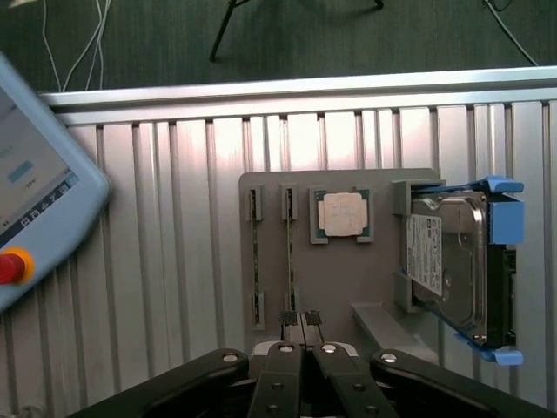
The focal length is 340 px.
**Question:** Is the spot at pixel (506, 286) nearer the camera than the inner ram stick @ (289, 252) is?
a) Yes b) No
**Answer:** a)

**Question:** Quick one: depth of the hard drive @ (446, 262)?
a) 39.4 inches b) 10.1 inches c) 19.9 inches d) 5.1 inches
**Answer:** b)

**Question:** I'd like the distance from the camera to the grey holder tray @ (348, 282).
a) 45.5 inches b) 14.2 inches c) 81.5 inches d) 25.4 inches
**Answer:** b)

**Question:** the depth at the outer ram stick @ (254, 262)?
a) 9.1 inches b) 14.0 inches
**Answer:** b)

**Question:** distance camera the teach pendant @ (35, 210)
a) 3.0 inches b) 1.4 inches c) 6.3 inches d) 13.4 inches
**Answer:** d)

